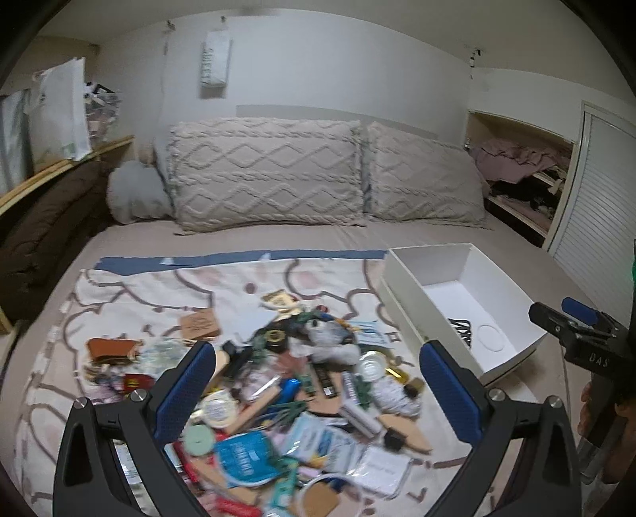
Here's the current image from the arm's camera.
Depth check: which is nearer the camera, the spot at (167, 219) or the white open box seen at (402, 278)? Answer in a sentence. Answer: The spot at (167, 219) and the white open box seen at (402, 278) differ in depth, and the closer of them is the white open box seen at (402, 278).
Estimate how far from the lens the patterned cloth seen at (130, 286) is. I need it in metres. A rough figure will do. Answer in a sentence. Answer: The patterned cloth seen at (130, 286) lies at roughly 0.44m from the camera.
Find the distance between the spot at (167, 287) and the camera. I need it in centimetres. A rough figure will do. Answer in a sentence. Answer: The camera is separated from the spot at (167, 287) by 46cm.
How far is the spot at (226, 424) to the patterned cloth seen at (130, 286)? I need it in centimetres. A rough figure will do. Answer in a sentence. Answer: The segment joining the spot at (226, 424) and the patterned cloth seen at (130, 286) has a length of 39cm.
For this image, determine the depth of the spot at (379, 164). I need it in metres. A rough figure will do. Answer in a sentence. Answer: From the viewpoint of this photo, the spot at (379, 164) is 0.83m away.
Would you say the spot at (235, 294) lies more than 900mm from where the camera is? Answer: no
